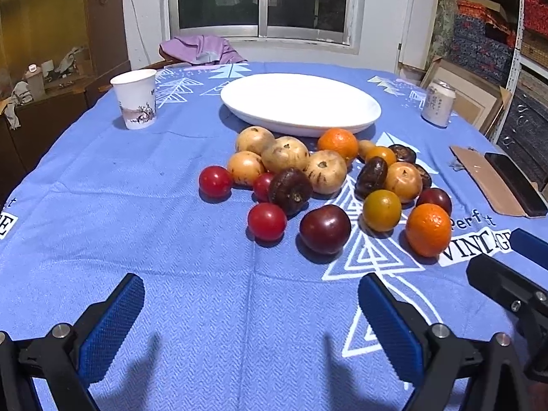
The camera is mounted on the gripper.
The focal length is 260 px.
- Is the red tomato at pixel (266, 221) too wide for the jaws at an opening of 7cm? Answer yes or no.
- no
- Relative to the dark plum at pixel (325, 228), how far left/right, up/down and forward/back is the red tomato at pixel (266, 221), using the camera's directions? Measure in centimeters.
- left 4cm, then up 0cm, then forward 2cm
